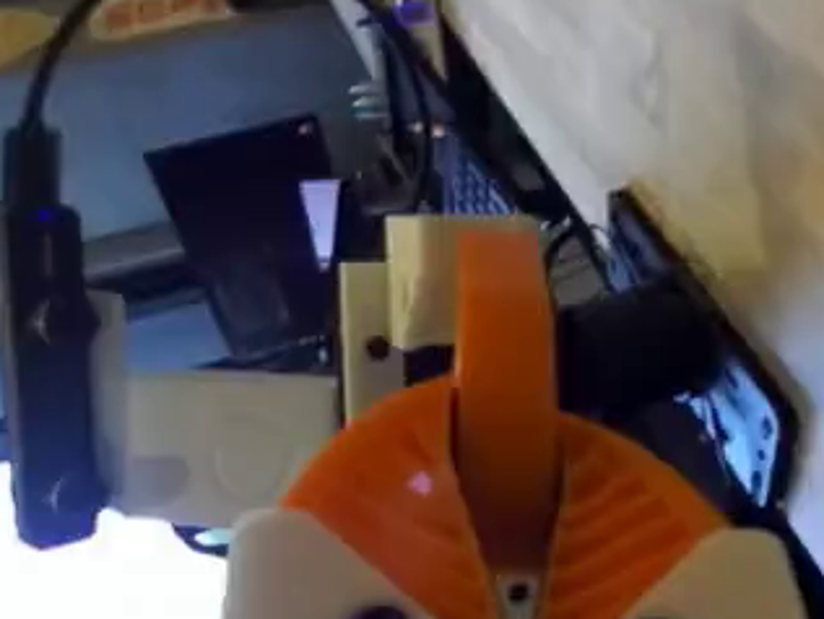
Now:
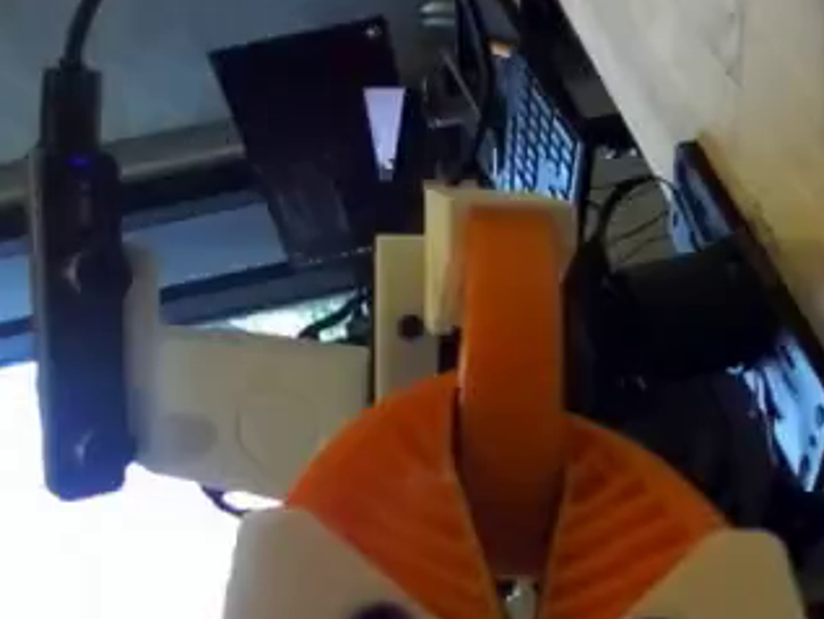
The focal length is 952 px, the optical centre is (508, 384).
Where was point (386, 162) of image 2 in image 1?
[324, 252]
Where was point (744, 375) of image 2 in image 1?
[691, 403]
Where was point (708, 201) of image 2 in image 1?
[643, 243]
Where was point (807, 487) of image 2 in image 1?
[760, 503]
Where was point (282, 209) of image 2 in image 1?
[222, 304]
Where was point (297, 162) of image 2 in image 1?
[236, 255]
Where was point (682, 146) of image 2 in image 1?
[614, 196]
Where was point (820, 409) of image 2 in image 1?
[765, 423]
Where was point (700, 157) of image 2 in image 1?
[632, 203]
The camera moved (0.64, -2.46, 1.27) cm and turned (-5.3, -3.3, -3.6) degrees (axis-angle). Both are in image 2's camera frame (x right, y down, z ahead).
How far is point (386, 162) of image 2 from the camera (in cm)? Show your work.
Same point in image 1: (324, 252)
Lens distortion: small
Corrected for the turn = (324, 252) rotated by (5.3, 3.3, 3.6) degrees = (389, 153)
Shift in y = 153 - 162 = -9 px, too small to triangulate
Depth by eye ≈ 187.3 cm
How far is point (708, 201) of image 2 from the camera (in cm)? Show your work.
Same point in image 1: (643, 243)
Lens distortion: small
Corrected for the turn = (643, 243) rotated by (5.3, 3.3, 3.6) degrees = (714, 160)
Shift in y = 160 - 201 = -41 px
Pixels from centre = 160 - 384 = -224 px
Depth = (focal length · move down - pixels from centre · move ahead) / shift = (952 · (-2.46) - (-224) · 1.27) / (-41) = (-2341.92 - (-284.48)) / (-41) = -2057.44 / (-41) = 50.2 cm
